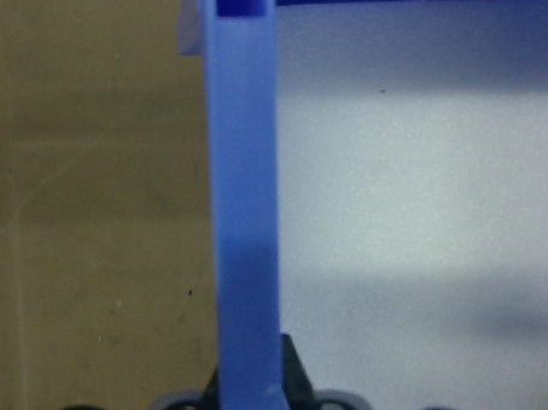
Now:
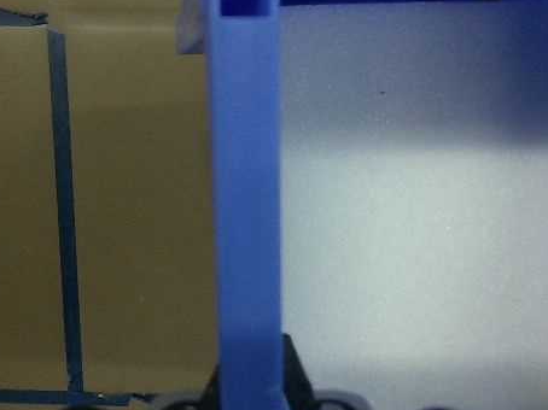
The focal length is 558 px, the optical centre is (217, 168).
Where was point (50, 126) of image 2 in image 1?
out of view
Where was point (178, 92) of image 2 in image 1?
out of view
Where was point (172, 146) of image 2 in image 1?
out of view
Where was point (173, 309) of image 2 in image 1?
out of view
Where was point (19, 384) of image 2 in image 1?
out of view
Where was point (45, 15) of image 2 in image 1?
out of view
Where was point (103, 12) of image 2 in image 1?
out of view
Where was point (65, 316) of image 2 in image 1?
out of view
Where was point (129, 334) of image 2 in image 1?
out of view
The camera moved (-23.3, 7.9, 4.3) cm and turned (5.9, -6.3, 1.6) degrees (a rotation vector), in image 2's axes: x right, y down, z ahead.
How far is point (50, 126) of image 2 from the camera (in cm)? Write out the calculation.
In image 1: out of view, so can't triangulate
Depth ≈ 33.0 cm
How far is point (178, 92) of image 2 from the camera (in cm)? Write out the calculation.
In image 1: out of view, so can't triangulate
Depth ≈ 32.4 cm
